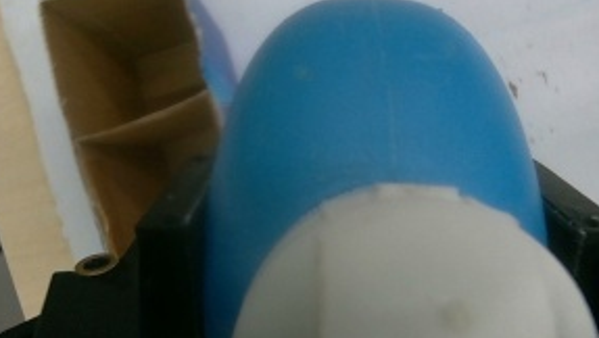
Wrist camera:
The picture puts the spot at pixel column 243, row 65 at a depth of 46.6cm.
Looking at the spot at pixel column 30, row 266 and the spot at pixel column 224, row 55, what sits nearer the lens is the spot at pixel column 224, row 55.
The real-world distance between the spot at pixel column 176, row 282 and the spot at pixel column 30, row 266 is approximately 51.5cm.
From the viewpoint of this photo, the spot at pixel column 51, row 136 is 48.6cm away.
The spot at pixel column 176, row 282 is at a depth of 7.7cm.
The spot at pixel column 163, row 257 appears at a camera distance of 7.6cm.
